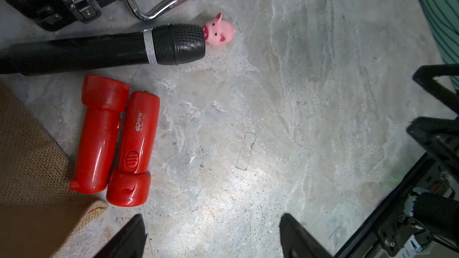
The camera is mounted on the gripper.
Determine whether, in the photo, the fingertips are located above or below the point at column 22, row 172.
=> The fingertips appear below the point at column 22, row 172 in the photo.
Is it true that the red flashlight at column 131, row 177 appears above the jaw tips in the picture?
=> Yes.
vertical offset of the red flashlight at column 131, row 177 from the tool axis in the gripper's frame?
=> You'd move 2.2 inches down.
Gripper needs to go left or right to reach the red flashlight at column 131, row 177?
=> The answer is left.
